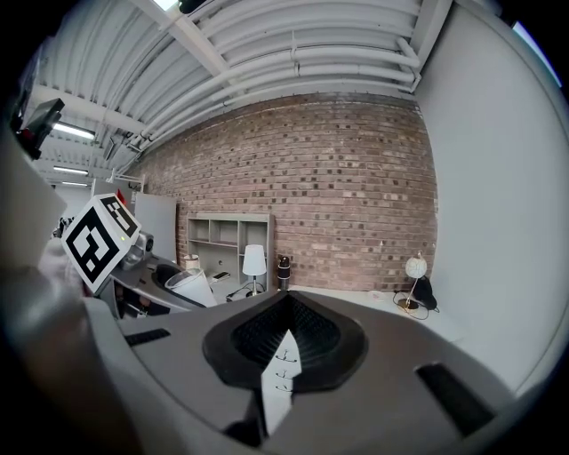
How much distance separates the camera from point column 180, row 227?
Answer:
142.0 cm.
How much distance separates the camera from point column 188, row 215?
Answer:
114.9 cm.
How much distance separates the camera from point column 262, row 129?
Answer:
108.3 cm.
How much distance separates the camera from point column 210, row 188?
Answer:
125.8 cm.
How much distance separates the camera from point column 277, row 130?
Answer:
104.7 cm.
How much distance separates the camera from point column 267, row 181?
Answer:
108.9 cm.
